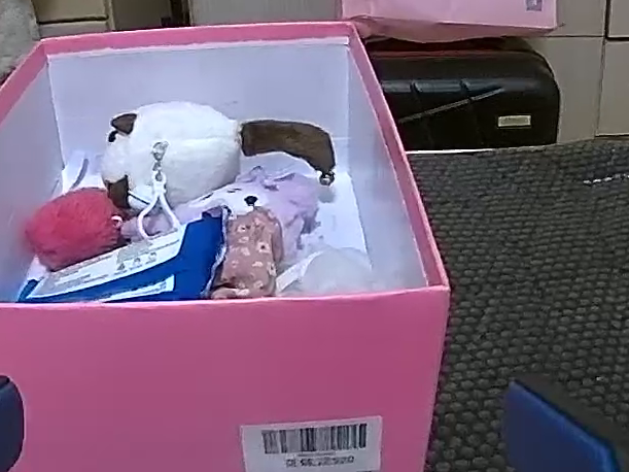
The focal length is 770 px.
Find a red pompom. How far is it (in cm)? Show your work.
Pixel: (71, 229)
Edges: (27, 246), (115, 210)
Size in pixels = √((115 - 27)² + (246 - 210)²) = 95 px
True size ≈ 5.5 cm
Distance = focal length · true size / size in pixels = 770 · 5.5 / 95 = 44.6 cm
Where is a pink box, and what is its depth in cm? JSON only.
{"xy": [143, 383], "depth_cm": 24.7}
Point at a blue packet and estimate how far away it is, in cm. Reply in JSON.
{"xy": [143, 275], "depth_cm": 35.7}
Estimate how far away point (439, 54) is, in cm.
107.9
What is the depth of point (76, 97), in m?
0.495
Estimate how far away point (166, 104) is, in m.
0.457
